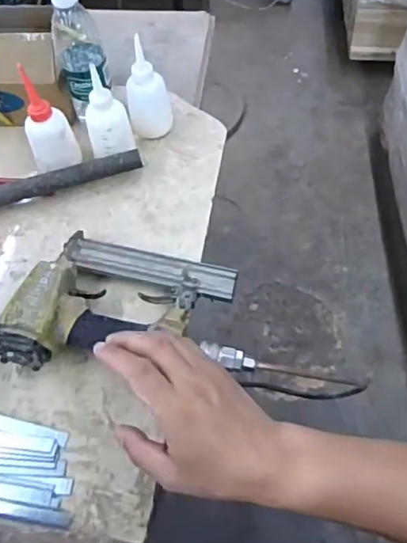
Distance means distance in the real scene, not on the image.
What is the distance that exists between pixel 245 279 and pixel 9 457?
2.968ft

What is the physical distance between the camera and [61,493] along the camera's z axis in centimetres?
53.4

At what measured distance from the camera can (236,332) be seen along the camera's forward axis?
1321 millimetres

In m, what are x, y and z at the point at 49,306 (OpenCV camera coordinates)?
(-0.161, 0.034, 0.554)

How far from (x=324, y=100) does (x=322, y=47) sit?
29.5 cm

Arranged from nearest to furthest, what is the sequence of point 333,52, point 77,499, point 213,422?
point 213,422 → point 77,499 → point 333,52

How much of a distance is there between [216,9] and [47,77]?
159.2 centimetres

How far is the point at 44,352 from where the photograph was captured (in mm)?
558

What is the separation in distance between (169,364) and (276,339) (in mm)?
890

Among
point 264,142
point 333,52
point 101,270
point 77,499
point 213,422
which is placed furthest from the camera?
point 333,52

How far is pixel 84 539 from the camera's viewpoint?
50.8 cm

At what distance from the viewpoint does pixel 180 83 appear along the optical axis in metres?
0.812

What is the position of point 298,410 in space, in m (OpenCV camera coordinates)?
(0.214, 0.300, 1.236)

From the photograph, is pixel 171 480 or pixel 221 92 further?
pixel 221 92

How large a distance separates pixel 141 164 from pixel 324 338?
2.557 ft

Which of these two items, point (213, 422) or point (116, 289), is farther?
point (116, 289)

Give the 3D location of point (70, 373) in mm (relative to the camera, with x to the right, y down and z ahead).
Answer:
(-146, 106, 591)

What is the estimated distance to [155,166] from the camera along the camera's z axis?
716 mm

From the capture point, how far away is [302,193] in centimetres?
152.4

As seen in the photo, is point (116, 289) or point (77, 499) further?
point (116, 289)

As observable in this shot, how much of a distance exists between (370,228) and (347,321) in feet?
0.967

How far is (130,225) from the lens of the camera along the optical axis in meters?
0.681

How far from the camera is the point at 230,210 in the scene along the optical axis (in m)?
1.517
